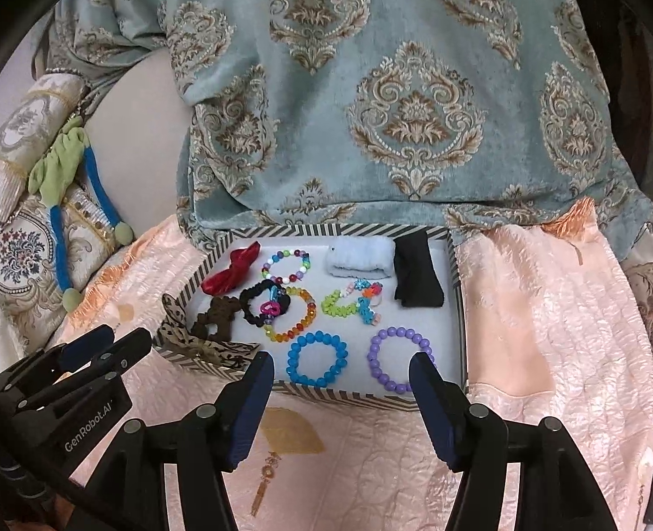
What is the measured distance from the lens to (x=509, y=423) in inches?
2.31

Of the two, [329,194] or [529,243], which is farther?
[329,194]

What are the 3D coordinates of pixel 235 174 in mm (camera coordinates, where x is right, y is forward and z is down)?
(-167, 454, -168)

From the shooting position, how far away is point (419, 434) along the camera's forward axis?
17.4 cm

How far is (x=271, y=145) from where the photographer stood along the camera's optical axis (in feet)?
1.36

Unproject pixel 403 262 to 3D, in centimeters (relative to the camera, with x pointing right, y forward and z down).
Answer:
(8.7, 29.4, -0.4)

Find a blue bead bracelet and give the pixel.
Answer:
(318, 358)

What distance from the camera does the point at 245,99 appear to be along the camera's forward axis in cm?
41.1

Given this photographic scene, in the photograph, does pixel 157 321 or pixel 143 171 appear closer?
pixel 157 321

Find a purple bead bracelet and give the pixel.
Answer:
[398, 358]

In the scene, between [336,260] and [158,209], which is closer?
[336,260]

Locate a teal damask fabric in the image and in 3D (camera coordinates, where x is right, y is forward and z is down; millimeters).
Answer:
[400,111], at (111, 354, -240)

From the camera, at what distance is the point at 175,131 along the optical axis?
484mm

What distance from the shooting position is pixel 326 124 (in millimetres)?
391

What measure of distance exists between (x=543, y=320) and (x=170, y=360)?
430 mm

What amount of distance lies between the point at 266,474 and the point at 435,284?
0.800 feet

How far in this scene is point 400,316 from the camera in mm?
269

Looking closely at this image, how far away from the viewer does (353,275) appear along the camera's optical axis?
32.2cm

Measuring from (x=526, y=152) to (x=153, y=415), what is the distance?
60.2 cm

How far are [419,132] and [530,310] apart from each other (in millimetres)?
293
